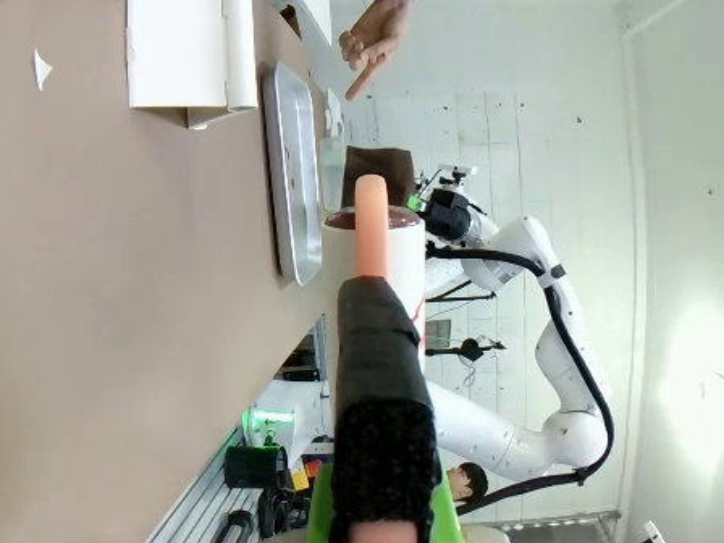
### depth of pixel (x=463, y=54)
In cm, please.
Approx. 372.4cm

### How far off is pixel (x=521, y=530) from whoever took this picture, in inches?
Approx. 159.3in

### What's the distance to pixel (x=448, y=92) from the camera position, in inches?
Approx. 148.8in

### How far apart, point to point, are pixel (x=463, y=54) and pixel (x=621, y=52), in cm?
Approx. 109.5cm

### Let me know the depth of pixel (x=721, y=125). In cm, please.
Approx. 242.3cm

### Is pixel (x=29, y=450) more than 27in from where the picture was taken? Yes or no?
No

